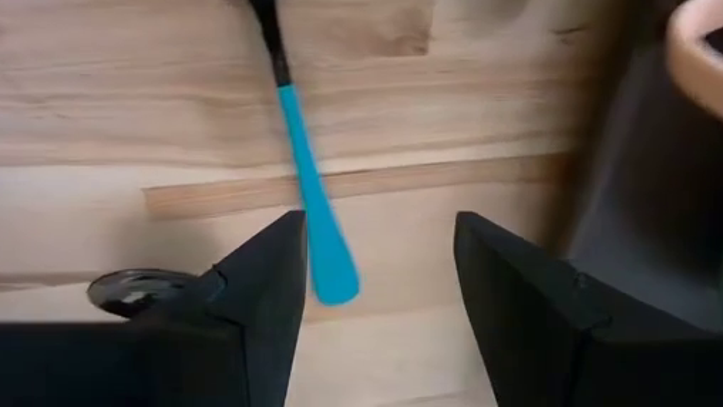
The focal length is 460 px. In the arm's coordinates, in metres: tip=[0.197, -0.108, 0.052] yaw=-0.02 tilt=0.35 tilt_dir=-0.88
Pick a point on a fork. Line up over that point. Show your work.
Fork: pixel (299, 165)
Spot straight below the gripper: (333, 113)
Error right in the picture ≈ -0.014 m
Error up in the picture ≈ -0.019 m
Picture right, in the arm's axes = (cos(yaw), sin(yaw)) = (cos(-0.02), sin(-0.02)) = (1.000, -0.020)
Picture up, in the arm's axes = (-sin(yaw), cos(yaw)) = (0.020, 1.000)
Move = error right * picture right + error up * picture up = -0.014 * (1.000, -0.020) + (-0.019) * (0.020, 1.000) = (-0.014, -0.019) m
Target = tip + move = (0.197, -0.108) + (-0.014, -0.019) = (0.183, -0.127) m
Length of the move = sqrt((-0.014)^2 + (-0.019)^2) = 0.024 m
Lined up before moving (within 0.02 m)? 0.024 >= 0.02, so no
